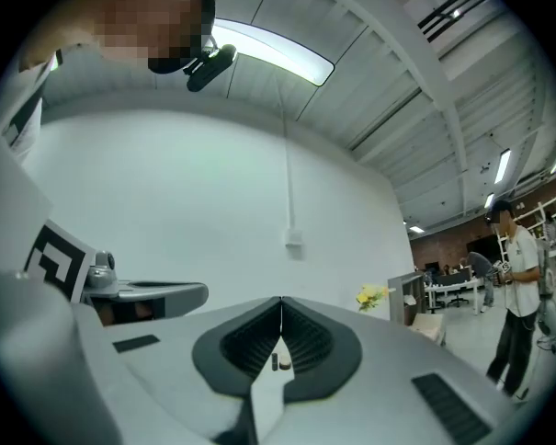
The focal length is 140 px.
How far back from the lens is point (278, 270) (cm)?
66.1 cm

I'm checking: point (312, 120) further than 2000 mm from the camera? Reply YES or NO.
NO

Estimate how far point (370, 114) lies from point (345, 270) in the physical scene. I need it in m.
1.553 m

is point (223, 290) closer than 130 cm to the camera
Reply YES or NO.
YES

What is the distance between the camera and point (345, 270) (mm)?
839 mm

